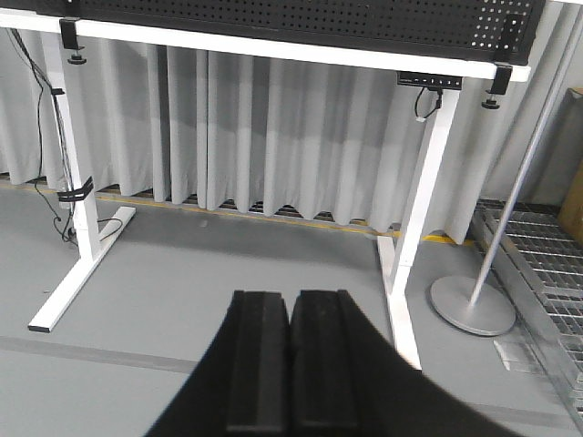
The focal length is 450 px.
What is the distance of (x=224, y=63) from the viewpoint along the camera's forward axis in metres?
1.62

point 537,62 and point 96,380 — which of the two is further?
point 537,62

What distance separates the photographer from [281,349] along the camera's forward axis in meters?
0.09

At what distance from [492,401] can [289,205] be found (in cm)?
107.3

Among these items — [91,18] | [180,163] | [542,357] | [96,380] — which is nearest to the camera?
[91,18]

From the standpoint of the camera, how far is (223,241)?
1771 millimetres

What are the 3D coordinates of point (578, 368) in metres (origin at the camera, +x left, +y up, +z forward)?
(-0.763, -0.436, 1.203)

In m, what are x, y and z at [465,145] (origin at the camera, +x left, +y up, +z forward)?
(-0.675, 0.229, 1.760)

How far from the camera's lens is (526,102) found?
1.75 metres

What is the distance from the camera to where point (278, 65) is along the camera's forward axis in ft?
5.23

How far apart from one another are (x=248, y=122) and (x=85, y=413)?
108.5cm

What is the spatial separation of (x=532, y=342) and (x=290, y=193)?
3.373 ft

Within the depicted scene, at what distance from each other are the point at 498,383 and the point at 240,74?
1295 mm

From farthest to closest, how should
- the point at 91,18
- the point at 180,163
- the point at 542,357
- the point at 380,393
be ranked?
1. the point at 180,163
2. the point at 542,357
3. the point at 91,18
4. the point at 380,393

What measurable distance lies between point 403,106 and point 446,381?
935 millimetres

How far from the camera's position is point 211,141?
1759mm

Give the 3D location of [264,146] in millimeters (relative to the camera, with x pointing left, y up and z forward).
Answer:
(107, 233, 1808)

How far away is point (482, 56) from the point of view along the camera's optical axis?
934mm

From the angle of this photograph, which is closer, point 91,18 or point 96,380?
point 91,18

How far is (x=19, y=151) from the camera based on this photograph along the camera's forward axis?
6.242ft

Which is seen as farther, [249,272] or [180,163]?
[180,163]

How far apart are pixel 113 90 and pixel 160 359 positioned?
102.5 cm

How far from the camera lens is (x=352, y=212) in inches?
75.79
